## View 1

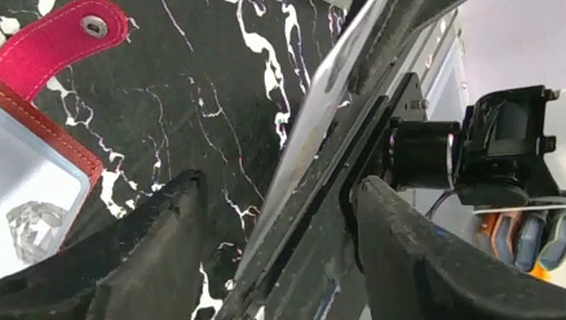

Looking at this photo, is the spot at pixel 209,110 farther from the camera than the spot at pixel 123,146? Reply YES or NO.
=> YES.
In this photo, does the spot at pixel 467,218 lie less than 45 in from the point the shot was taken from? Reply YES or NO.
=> YES.
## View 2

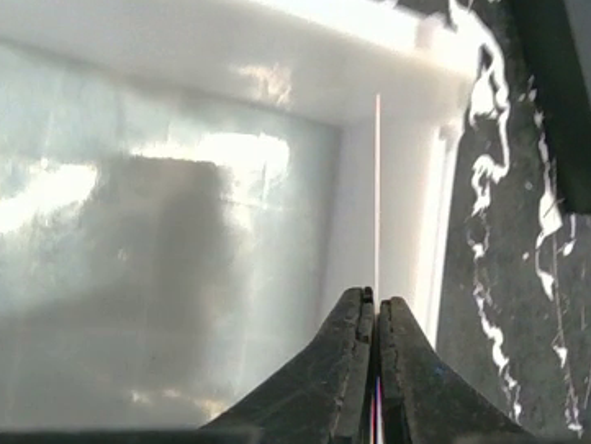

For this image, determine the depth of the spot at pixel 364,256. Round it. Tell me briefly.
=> It's roughly 9 in from the lens.
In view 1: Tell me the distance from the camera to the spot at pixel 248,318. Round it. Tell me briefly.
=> Somewhere near 14 in.
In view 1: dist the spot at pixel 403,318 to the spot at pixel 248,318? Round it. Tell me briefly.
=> About 11 in apart.
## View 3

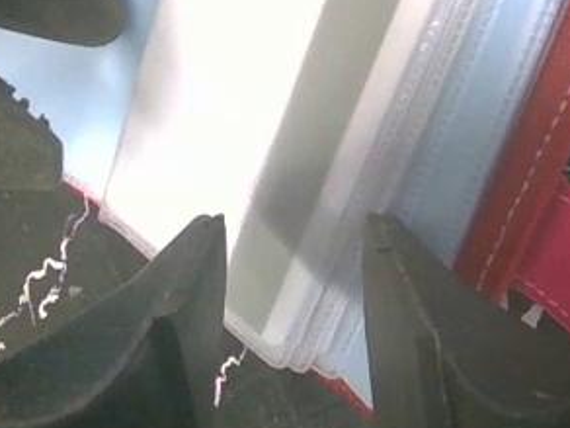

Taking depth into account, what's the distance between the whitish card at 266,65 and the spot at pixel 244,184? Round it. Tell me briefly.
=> 1 in
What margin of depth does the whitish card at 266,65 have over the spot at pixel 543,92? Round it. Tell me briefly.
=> Roughly 1 in.
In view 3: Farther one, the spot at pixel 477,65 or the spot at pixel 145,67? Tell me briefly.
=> The spot at pixel 145,67, by depth.
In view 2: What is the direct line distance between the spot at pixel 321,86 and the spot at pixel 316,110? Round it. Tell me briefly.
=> I get 1 in.
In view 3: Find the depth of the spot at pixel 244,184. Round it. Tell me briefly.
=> Roughly 6 in from the viewpoint.
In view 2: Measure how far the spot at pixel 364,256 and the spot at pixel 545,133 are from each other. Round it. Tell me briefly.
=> ~5 in
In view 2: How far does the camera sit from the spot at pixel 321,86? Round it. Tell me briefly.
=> It's about 8 in away.
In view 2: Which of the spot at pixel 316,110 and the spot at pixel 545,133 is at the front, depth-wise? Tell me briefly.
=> The spot at pixel 316,110 is closer to the camera.
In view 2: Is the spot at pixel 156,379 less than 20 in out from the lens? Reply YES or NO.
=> YES.
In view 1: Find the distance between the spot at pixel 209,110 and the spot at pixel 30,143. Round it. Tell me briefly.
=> Close to 5 in.
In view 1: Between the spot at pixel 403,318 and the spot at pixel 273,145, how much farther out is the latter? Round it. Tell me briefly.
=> Around 11 in, I think.
